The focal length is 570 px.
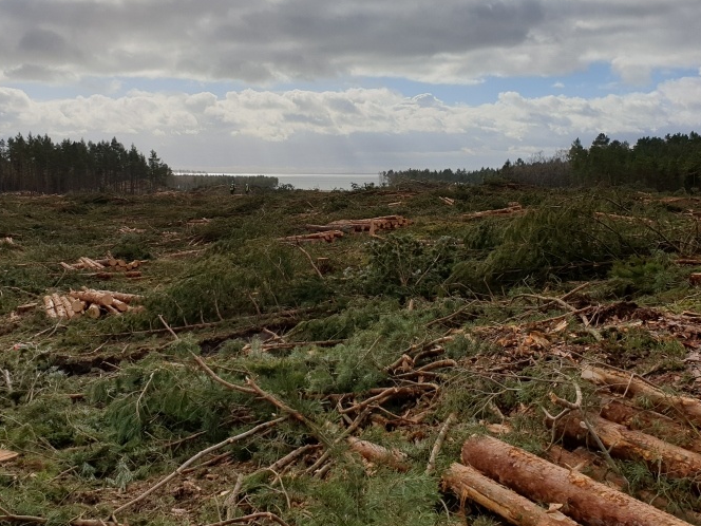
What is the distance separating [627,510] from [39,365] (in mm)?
6562

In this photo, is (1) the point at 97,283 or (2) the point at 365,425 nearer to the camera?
(2) the point at 365,425

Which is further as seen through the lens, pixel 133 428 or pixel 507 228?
pixel 507 228

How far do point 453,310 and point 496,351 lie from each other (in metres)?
2.25

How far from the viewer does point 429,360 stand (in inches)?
203

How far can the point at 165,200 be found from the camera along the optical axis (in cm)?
3649

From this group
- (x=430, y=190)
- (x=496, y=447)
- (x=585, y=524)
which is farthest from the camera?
(x=430, y=190)

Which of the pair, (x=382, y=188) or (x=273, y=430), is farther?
(x=382, y=188)

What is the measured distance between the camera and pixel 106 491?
372 cm

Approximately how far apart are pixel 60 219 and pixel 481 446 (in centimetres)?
2714

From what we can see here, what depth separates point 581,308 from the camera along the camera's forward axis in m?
5.45

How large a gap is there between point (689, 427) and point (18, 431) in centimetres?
473

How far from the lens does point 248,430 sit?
4.19 metres

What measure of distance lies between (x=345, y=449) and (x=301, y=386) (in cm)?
135

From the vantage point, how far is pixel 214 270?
8845 mm

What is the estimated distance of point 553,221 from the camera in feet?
27.1

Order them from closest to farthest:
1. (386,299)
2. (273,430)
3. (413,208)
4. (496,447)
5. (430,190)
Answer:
(496,447), (273,430), (386,299), (413,208), (430,190)

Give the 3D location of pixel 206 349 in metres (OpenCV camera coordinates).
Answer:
(-1.98, 1.18, 7.70)

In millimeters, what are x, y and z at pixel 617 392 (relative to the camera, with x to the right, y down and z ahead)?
(1636, 795, 3648)

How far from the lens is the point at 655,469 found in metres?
3.06

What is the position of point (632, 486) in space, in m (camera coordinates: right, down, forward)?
(1.40, 1.11, 2.97)

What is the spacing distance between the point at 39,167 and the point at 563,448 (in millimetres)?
69676

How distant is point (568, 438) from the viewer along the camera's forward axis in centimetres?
344
